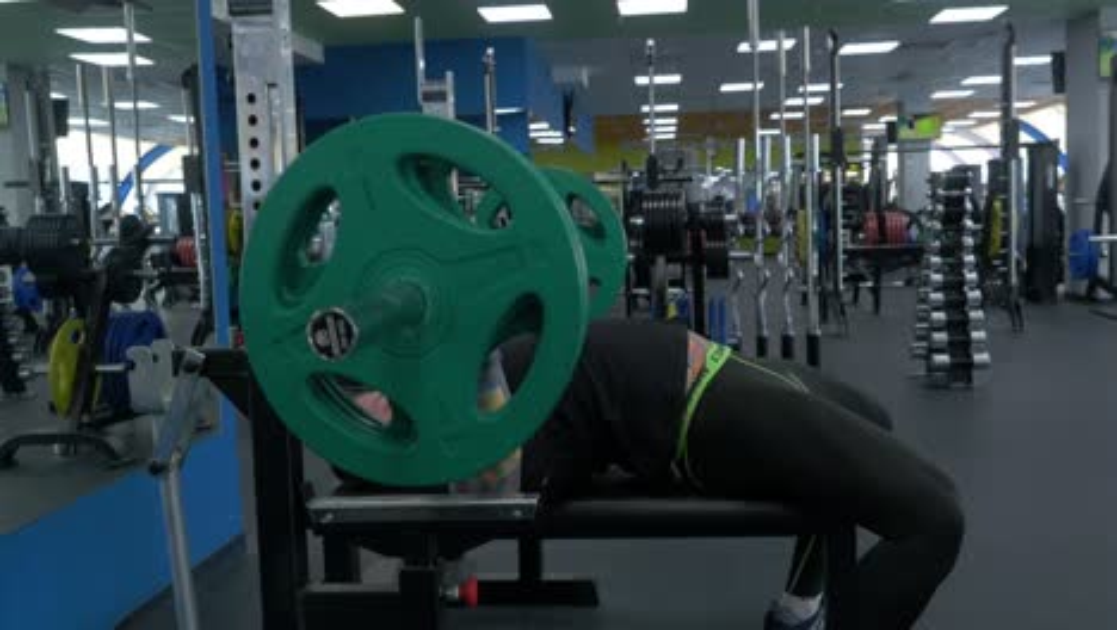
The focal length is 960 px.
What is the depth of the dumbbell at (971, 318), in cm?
456.2
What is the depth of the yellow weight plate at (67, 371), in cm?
286.5
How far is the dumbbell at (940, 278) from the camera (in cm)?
462.7
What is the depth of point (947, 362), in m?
4.504
